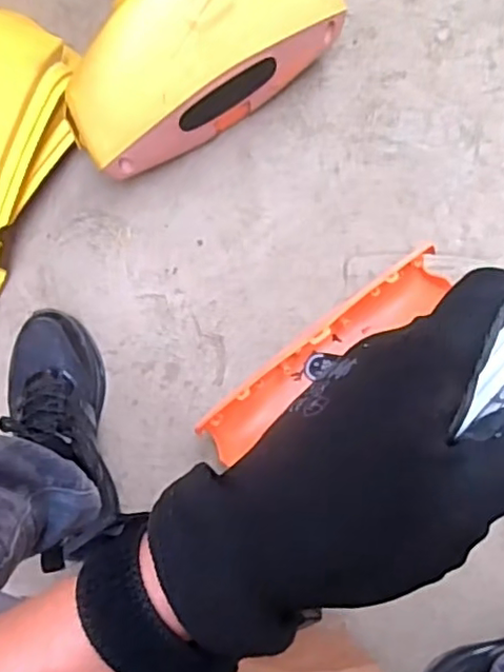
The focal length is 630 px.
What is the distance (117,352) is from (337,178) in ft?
1.061

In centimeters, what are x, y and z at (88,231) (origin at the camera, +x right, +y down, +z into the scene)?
(-18.9, -12.0, 74.6)

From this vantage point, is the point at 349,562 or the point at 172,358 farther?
the point at 172,358

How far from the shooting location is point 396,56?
77.1cm

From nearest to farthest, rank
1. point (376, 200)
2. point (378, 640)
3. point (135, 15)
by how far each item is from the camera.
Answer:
1. point (135, 15)
2. point (378, 640)
3. point (376, 200)

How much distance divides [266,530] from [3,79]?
65.8cm

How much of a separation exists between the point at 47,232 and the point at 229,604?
2.132 ft

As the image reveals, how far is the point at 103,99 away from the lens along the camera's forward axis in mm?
634

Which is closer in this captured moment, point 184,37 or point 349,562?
point 349,562

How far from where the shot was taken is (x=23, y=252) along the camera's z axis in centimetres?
74.2

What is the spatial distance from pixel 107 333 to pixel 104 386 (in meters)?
0.061

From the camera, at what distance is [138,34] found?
2.007ft

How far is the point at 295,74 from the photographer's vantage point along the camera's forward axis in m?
0.724

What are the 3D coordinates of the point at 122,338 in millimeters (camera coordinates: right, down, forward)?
(-149, 4, 731)

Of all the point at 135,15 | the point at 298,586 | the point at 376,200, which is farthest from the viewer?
the point at 376,200

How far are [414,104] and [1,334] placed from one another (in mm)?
547

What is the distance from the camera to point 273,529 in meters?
0.173

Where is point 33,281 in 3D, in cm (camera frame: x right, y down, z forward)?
(-25.2, -6.1, 73.9)

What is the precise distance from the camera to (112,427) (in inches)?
28.33

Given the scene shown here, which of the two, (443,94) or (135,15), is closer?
(135,15)

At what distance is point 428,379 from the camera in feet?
0.602

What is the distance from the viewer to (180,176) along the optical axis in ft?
2.475

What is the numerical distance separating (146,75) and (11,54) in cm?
17.4
